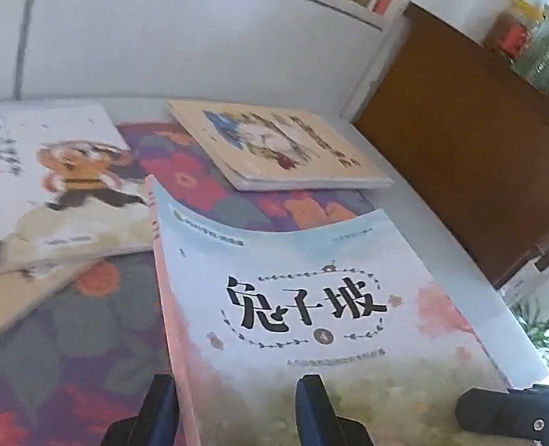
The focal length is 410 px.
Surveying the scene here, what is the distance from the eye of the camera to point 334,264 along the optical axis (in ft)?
0.692

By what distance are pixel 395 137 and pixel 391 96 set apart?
69 millimetres

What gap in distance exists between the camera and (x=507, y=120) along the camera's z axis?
48.6 centimetres

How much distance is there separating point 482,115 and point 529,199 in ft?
0.428

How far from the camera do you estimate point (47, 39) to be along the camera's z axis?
34.0 centimetres

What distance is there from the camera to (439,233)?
52.9cm

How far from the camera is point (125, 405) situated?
0.190 metres

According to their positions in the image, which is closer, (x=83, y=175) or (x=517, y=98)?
(x=83, y=175)

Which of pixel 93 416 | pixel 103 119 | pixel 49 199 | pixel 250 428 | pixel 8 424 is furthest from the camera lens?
pixel 103 119

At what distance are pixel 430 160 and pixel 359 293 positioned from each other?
0.451 meters

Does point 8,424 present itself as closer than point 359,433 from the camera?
No

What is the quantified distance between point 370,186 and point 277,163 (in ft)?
0.464

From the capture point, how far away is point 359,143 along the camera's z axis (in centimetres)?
63.0

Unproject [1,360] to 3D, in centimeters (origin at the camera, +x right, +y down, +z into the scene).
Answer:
(-14.4, 6.9, 17.3)

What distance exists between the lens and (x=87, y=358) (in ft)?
0.653

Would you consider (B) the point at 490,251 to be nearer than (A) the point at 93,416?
No

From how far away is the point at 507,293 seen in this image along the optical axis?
53.1 cm

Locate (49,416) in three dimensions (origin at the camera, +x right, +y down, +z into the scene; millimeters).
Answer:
(-112, 94, 166)

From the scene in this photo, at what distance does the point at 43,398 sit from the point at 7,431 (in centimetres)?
2.7

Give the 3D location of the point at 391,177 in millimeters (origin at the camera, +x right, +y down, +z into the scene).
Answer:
(172, -70, 588)

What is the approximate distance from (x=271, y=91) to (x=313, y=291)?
438 mm

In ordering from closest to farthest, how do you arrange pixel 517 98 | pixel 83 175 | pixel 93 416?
pixel 93 416
pixel 83 175
pixel 517 98

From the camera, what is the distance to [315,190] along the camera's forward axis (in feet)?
1.419
